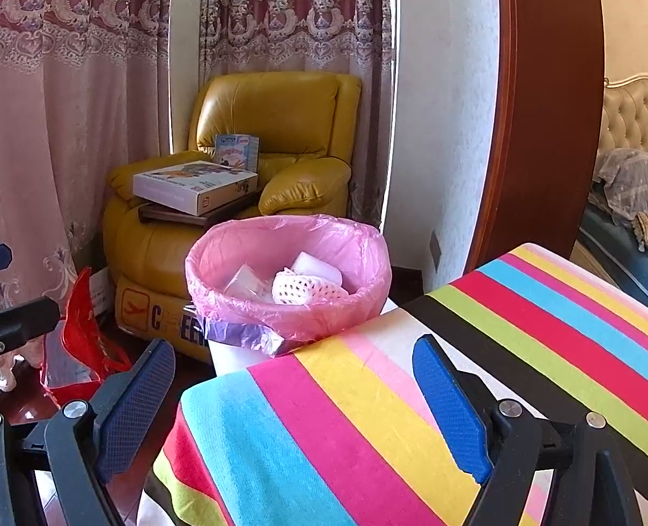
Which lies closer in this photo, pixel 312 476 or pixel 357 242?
pixel 312 476

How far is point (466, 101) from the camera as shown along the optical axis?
0.97 meters

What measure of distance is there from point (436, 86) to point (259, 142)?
864mm

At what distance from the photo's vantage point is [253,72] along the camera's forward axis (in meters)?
1.49

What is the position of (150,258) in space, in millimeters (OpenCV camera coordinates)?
(-577, -14, 998)

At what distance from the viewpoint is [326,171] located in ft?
3.60

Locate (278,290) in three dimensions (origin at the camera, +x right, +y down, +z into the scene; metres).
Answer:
(-0.050, 0.031, 0.361)

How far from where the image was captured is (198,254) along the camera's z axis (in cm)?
37.6

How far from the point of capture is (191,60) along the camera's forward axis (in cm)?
146.3

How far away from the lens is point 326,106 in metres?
1.38

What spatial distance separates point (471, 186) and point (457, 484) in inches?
35.05

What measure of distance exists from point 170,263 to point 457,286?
885mm

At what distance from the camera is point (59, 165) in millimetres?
871

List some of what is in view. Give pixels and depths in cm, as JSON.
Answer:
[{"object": "red bag", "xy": [79, 345], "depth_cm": 63.9}, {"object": "striped cloth", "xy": [401, 408], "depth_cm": 23.7}]

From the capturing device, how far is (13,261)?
70.4 cm

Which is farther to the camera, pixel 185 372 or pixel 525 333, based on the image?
pixel 185 372

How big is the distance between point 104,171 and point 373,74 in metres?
1.37

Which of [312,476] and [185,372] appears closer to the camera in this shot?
[312,476]
